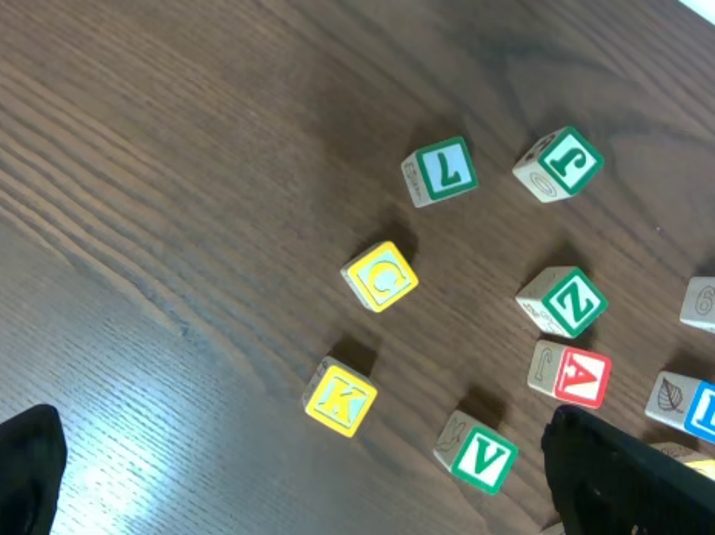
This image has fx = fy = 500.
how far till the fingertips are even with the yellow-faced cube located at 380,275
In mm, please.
172 mm
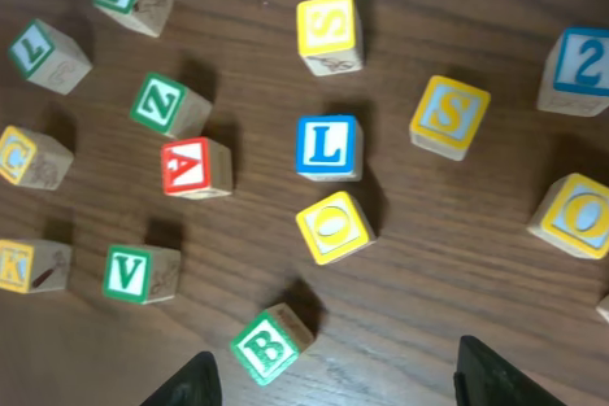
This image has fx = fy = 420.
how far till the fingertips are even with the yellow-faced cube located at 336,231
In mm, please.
123 mm
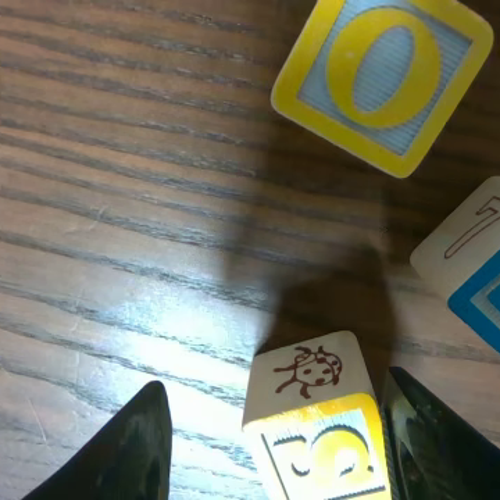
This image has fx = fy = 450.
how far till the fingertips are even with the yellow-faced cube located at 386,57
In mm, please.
13 mm
